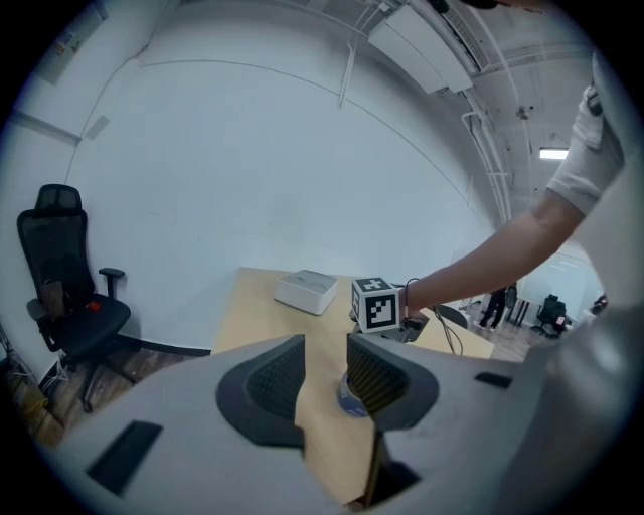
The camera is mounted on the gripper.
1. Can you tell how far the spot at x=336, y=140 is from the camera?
89.4 cm.
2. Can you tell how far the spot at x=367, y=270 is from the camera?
123.5 cm.
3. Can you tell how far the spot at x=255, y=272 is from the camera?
81.8 cm.
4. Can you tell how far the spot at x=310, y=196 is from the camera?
92.2 cm.
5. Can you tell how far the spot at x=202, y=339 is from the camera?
82.7 cm.
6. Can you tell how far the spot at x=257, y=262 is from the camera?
88.1 cm.
